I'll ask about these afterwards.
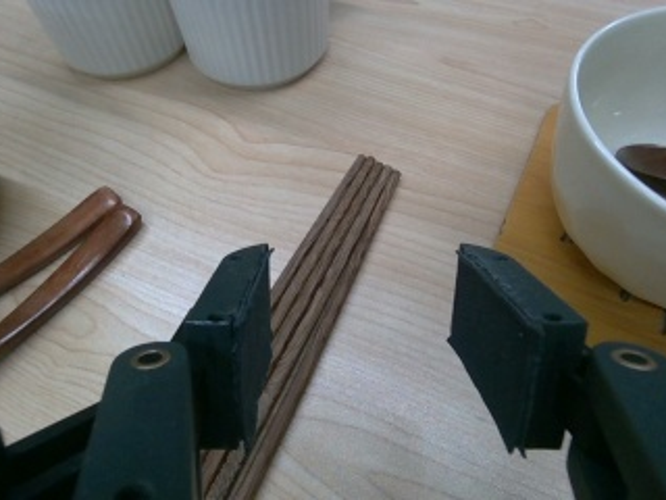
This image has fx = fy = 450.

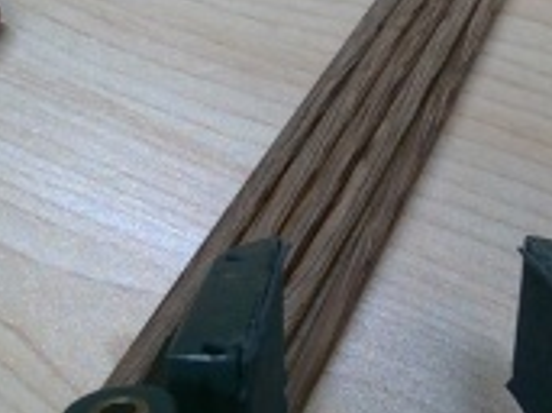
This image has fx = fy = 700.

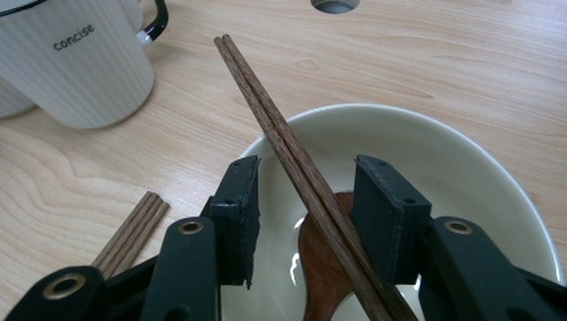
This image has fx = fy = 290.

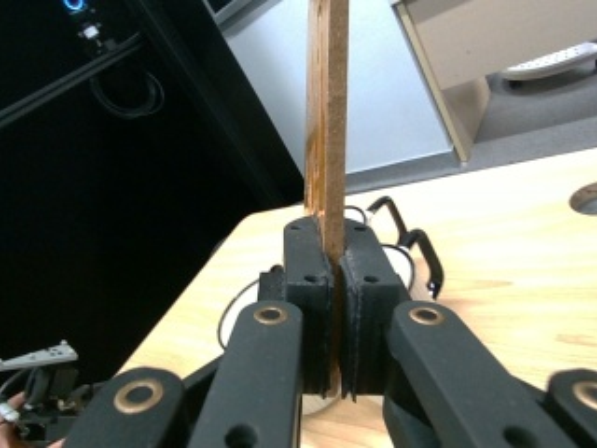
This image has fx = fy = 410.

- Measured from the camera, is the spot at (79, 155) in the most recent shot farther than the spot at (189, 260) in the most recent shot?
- no
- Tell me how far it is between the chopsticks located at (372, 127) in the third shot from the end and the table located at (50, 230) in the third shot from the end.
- 6.8 cm
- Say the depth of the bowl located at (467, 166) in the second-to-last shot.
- 12.3 cm
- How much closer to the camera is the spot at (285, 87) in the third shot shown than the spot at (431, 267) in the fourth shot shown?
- 11.3 cm
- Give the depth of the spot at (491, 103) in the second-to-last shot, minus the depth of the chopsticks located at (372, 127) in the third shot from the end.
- 7.2 cm
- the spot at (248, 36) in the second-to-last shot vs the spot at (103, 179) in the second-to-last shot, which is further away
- the spot at (248, 36) in the second-to-last shot
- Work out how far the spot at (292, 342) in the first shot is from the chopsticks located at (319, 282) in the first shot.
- 2.8 cm
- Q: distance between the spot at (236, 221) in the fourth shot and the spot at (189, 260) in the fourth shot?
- 30.4 cm
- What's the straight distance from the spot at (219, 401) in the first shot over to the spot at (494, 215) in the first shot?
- 16.5 cm
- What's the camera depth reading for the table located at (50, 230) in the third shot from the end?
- 14.4 cm
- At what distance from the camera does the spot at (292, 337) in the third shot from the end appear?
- 12.5 cm
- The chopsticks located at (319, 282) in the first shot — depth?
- 18.7 cm
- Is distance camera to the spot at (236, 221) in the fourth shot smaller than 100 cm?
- no
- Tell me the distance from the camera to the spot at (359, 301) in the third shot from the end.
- 12.9 cm
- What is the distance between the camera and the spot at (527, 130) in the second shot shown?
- 14.1 cm
